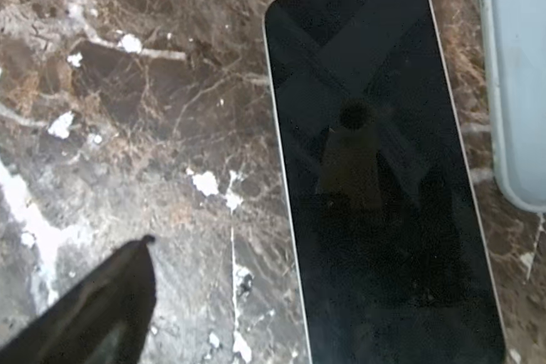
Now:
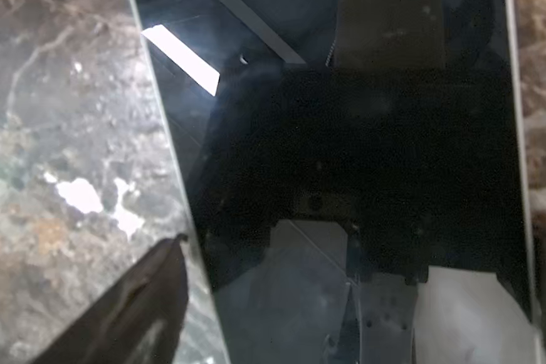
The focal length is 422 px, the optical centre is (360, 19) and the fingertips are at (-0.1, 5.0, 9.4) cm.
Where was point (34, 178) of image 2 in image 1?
[179, 172]
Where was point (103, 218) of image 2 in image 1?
[217, 199]
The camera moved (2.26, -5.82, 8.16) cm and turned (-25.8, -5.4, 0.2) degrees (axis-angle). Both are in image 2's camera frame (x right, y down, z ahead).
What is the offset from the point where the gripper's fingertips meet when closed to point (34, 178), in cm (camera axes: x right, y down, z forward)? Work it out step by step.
Match in image 1: (179, 172)
Lens distortion: small
Corrected for the turn = (179, 172) rotated by (25.8, 5.4, -0.2) degrees = (233, -26)
Shift in y = -26 - 178 = -204 px
Pixels from centre = -26 - 19 = -45 px
Depth = (focal length * move down - pixels from centre * move ahead) / shift = (422 * (-5.82) - (-45) * 8.16) / (-204) = (-2456.04 - (-367.2)) / (-204) = -2088.84 / (-204) = 10.2 cm
Right of the camera ~ -7.9 cm
Down from the camera ~ 3.6 cm
From the fingertips = (right, down, depth) - fingertips = (-7.9, 3.6, 10.2) - (-0.1, 5.0, 9.4) = (-7.8, -1.4, 0.8) cm
Between the fingers? no
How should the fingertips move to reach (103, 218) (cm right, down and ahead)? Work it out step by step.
Match in image 1: (217, 199)
Lens distortion: small
Corrected for the turn = (217, 199) rotated by (25.8, 5.4, -0.2) degrees = (270, -2)
Shift in y = -2 - 218 = -220 px
Pixels from centre = -2 - 19 = -21 px
Depth = (focal length * move down - pixels from centre * move ahead) / shift = (422 * (-5.82) - (-21) * 8.16) / (-220) = (-2456.04 - (-171.36)) / (-220) = -2284.68 / (-220) = 10.4 cm
Right of the camera ~ -6.4 cm
Down from the camera ~ 4.6 cm
From the fingertips = (right, down, depth) - fingertips = (-6.4, 4.6, 10.4) - (-0.1, 5.0, 9.4) = (-6.3, -0.4, 1.0) cm
Between the fingers? no
